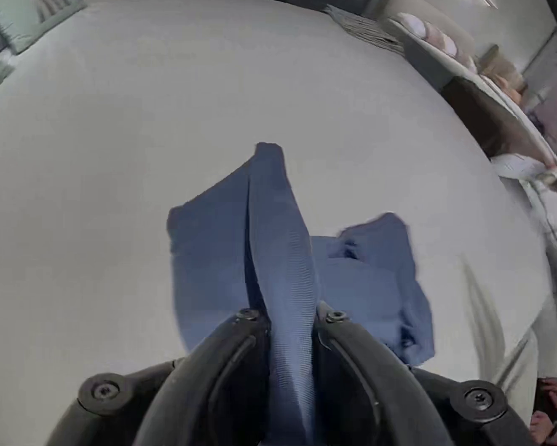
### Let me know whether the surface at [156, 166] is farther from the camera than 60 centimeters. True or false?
false

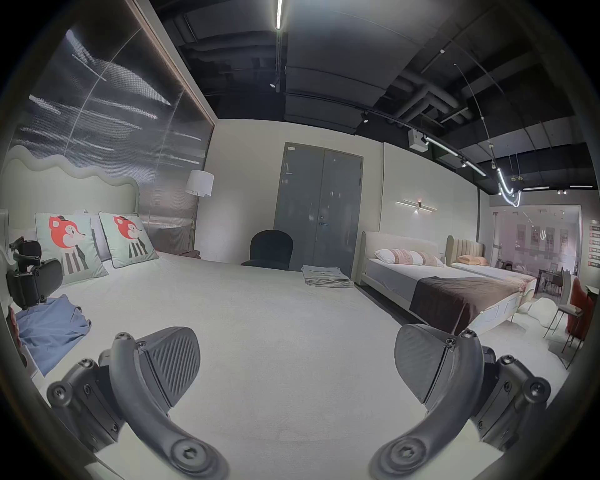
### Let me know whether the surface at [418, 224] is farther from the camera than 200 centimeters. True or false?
true

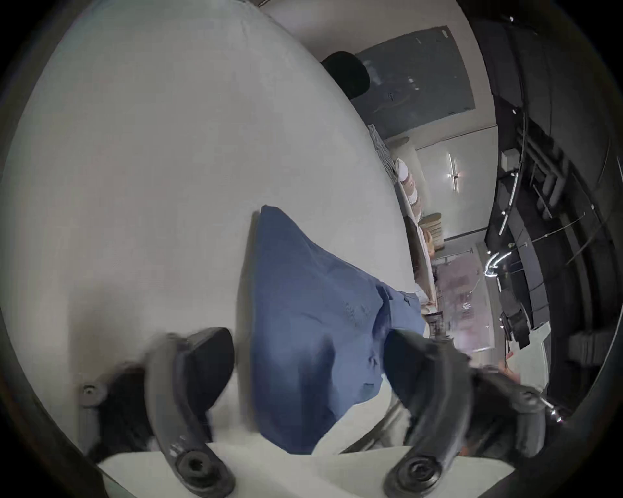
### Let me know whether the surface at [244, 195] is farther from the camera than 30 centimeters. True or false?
false

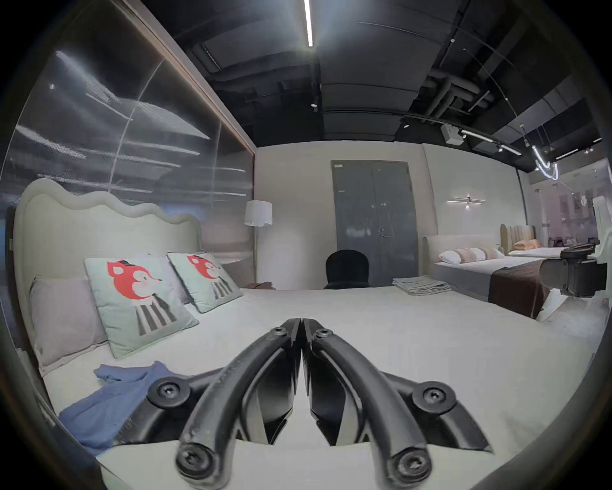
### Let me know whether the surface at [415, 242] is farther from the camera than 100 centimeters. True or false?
true

